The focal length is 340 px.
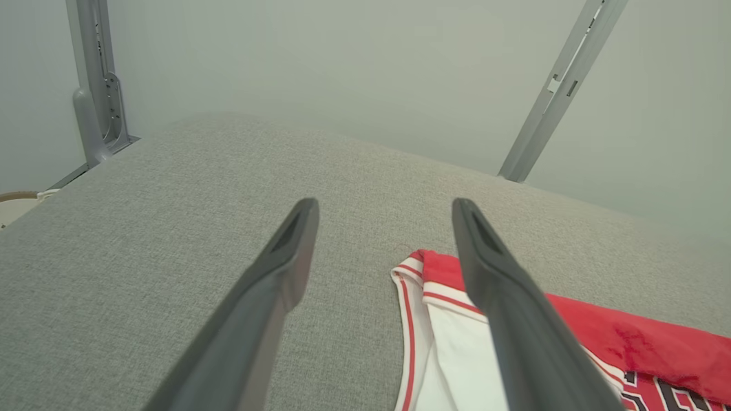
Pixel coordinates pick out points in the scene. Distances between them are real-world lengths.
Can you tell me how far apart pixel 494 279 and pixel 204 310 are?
0.222 meters

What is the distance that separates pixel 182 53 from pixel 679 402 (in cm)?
97.6

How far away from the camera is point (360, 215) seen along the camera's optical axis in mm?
348

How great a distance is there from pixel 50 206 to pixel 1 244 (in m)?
0.050

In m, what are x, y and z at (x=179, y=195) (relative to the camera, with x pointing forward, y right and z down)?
(0.323, -0.180, -0.010)

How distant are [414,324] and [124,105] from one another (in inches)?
37.67

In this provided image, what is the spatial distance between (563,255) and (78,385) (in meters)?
0.428

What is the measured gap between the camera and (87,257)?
250 millimetres

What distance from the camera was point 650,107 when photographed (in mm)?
694

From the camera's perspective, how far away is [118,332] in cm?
21.4

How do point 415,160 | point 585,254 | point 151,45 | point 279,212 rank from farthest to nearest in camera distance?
point 151,45 → point 415,160 → point 585,254 → point 279,212

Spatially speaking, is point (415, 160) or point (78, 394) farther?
point (415, 160)

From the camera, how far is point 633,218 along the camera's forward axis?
526mm

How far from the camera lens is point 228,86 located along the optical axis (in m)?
0.783

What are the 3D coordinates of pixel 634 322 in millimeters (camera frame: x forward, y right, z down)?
(276, 228, 99)

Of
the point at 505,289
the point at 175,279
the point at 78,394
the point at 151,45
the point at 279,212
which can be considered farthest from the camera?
the point at 151,45

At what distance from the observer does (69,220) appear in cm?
27.8

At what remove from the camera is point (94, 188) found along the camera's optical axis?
12.48 inches

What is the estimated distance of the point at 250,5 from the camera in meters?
0.677

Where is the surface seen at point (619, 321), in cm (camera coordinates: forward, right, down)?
(27.1, 21.1, 9.7)

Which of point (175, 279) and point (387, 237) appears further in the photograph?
point (387, 237)

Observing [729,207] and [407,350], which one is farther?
[729,207]

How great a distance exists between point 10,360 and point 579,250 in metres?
0.498
